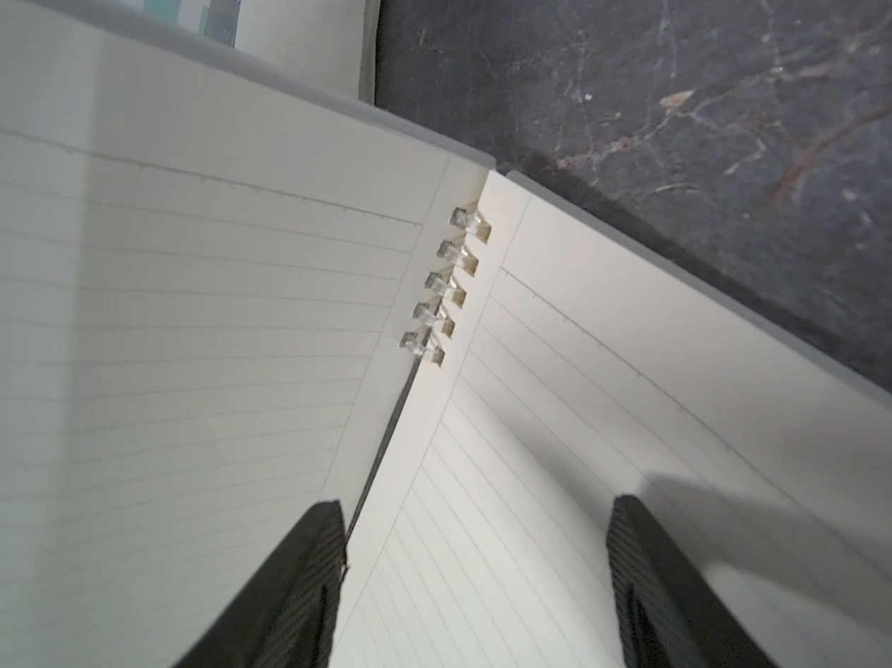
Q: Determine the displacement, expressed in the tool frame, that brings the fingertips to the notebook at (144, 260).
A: 6.7 centimeters to the left / 4.8 centimeters up / 2.3 centimeters forward.
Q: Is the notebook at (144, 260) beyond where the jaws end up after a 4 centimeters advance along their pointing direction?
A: No.
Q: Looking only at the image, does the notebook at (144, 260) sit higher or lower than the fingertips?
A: Higher.
